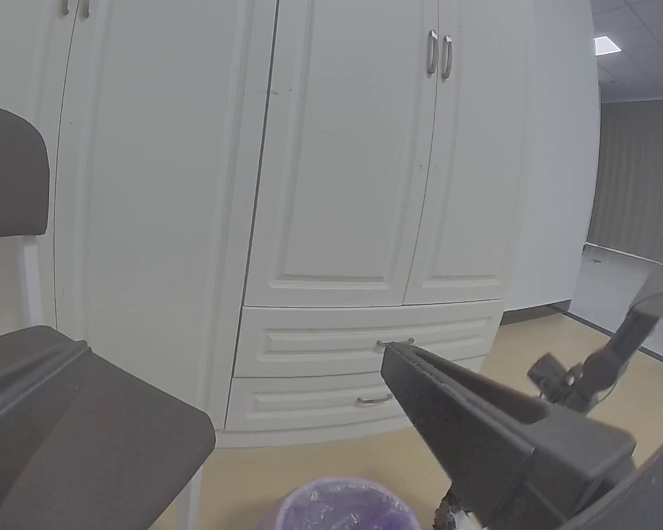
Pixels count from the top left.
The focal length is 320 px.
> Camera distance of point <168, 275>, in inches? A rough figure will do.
Looks like 23 inches.
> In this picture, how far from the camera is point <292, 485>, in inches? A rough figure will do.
30 inches or so.
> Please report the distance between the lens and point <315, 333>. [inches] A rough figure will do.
It's roughly 30 inches from the lens.
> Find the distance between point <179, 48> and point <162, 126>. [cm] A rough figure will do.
That's roughly 15 centimetres.
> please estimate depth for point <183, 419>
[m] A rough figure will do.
Close to 0.36 metres.
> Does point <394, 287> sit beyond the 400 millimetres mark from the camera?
yep
